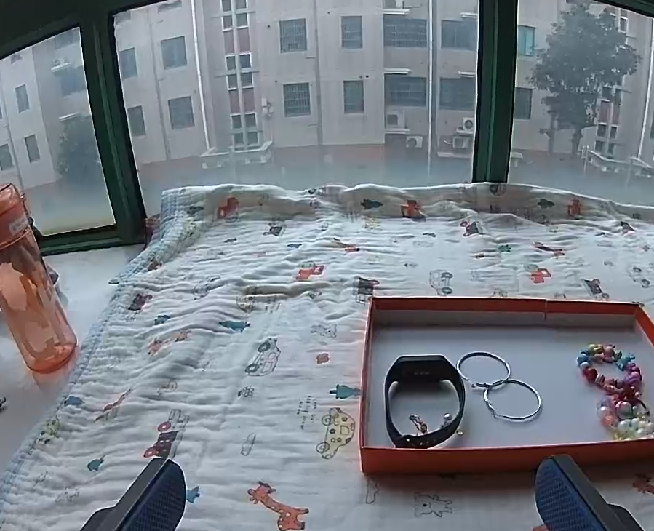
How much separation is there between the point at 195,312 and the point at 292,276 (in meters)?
0.127

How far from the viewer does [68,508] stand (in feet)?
0.904

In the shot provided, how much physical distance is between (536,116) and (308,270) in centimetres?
45.0

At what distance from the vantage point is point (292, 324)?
473mm

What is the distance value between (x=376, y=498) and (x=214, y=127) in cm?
61.5

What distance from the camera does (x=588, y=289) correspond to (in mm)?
492

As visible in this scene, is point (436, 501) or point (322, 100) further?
point (322, 100)

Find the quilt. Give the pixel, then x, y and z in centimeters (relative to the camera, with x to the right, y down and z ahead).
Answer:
(241,293), at (-10.2, 3.2, 53.0)

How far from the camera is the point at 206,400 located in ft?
1.238

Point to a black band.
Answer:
[421,401]

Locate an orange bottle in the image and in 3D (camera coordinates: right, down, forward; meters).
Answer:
(20, 281), at (-0.339, 0.004, 0.410)

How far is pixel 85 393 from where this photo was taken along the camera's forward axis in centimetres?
39.5

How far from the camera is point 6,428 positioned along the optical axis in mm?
367

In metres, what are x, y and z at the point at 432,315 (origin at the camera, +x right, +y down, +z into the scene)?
(0.107, 0.050, 0.445)

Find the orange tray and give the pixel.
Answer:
(532,454)

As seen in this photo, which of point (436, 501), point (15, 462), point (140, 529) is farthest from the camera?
point (15, 462)

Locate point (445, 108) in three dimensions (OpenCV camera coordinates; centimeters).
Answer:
(18.1, -25.3, 66.0)

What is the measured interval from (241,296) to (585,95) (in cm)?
62.5

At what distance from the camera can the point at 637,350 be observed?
385 mm

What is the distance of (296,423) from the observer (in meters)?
0.348

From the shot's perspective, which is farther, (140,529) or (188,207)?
(188,207)
